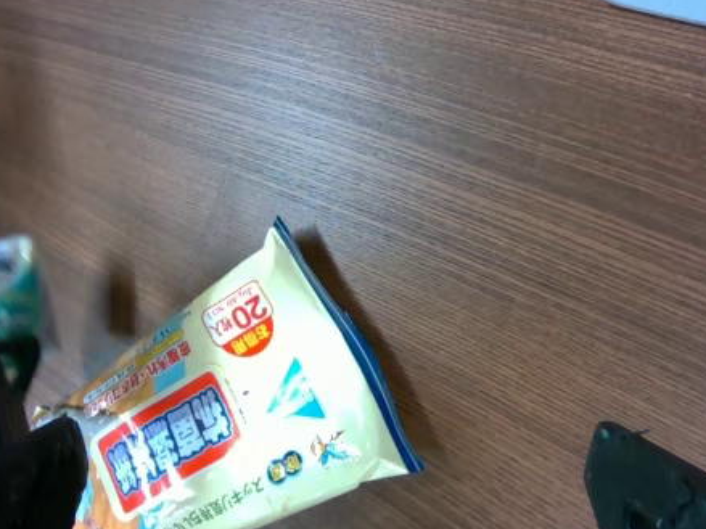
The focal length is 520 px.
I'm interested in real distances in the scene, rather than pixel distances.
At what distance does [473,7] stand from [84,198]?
0.868 ft

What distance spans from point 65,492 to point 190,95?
268 mm

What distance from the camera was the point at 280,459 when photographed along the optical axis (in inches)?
10.03

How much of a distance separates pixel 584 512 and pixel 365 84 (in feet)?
0.738

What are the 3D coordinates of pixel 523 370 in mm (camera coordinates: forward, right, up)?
(239, 77, -48)

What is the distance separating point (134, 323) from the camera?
1.051 ft

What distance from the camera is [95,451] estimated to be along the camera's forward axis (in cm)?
28.6

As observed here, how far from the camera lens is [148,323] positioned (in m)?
0.316

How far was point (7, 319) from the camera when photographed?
0.874ft

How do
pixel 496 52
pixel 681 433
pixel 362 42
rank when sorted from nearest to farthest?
pixel 681 433, pixel 496 52, pixel 362 42

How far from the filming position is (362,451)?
245 millimetres

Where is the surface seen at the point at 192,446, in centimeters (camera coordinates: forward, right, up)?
(26.7, -8.3, -9.4)

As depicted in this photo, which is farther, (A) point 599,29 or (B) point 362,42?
(B) point 362,42

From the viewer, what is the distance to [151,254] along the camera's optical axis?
0.317 m

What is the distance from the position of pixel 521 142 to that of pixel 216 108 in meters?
0.173

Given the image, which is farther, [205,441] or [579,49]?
[205,441]

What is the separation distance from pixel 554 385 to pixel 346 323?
0.320 ft

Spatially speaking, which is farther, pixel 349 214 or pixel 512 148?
pixel 349 214

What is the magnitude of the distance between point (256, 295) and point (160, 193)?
103mm

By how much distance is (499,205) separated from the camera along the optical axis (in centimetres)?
24.5

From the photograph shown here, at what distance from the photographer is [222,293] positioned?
27.4 cm

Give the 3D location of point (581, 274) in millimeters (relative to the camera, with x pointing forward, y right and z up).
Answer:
(232, 100, -4)

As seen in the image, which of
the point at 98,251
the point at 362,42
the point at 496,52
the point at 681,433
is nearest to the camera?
the point at 681,433
